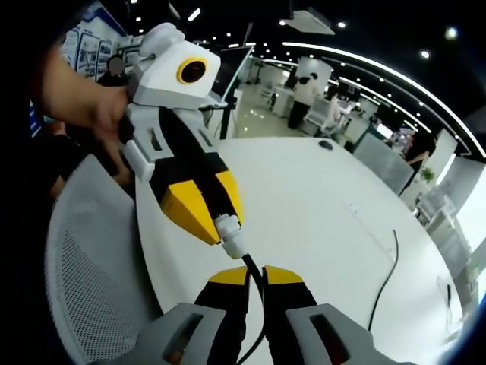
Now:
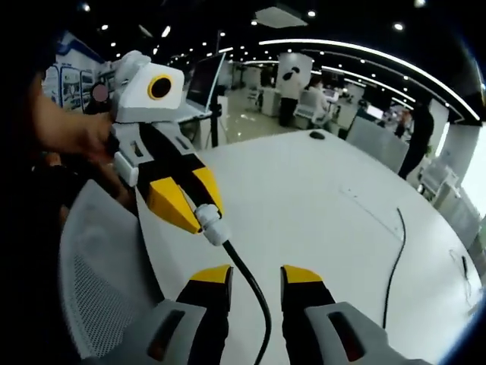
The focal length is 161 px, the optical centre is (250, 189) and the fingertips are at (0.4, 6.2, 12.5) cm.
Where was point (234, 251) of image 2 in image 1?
[252, 262]
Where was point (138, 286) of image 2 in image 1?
[128, 273]
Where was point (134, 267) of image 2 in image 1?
[124, 252]
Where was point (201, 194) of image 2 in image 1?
[223, 202]
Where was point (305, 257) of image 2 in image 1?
[300, 264]
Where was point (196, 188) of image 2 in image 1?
[218, 195]
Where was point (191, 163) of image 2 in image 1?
[214, 164]
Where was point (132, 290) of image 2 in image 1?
[121, 278]
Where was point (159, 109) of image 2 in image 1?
[185, 95]
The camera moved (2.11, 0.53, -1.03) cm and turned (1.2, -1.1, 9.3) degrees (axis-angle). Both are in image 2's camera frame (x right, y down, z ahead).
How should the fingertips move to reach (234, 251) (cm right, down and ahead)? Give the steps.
In image 1: (252, 262)
Lens distortion: too large to triangulate
Depth ≈ 11.6 cm
Right of the camera ≈ -1.2 cm
Down from the camera ≈ 4.8 cm
From the fingertips = (right, down, depth) − fingertips = (-1.2, 4.8, 11.6) − (0.4, 6.2, 12.5) = (-1.6, -1.4, -0.9) cm
Between the fingers? maybe
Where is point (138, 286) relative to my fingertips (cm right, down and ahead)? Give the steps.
In image 1: (128, 273)
Lens distortion: too large to triangulate
Depth ≈ 19.8 cm
Right of the camera ≈ -20.2 cm
Down from the camera ≈ 17.6 cm
From the fingertips = (right, down, depth) − fingertips = (-20.2, 17.6, 19.8) − (0.4, 6.2, 12.5) = (-20.6, 11.4, 7.3) cm
Between the fingers? no
